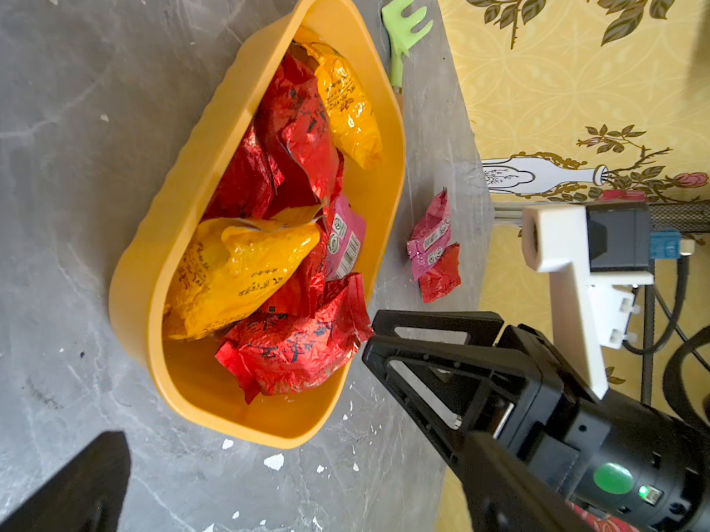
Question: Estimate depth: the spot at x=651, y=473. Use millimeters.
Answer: Maybe 208 millimeters.

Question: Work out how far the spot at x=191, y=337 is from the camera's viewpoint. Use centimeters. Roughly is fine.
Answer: About 18 centimeters from the camera.

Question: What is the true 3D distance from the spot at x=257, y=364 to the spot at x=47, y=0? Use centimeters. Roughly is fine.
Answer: roughly 20 centimeters

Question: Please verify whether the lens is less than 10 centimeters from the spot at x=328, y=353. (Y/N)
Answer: N.

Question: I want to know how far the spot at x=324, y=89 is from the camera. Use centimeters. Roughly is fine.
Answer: It's roughly 23 centimeters from the lens.

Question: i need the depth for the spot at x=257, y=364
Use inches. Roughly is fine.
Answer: I'd estimate 9 inches.

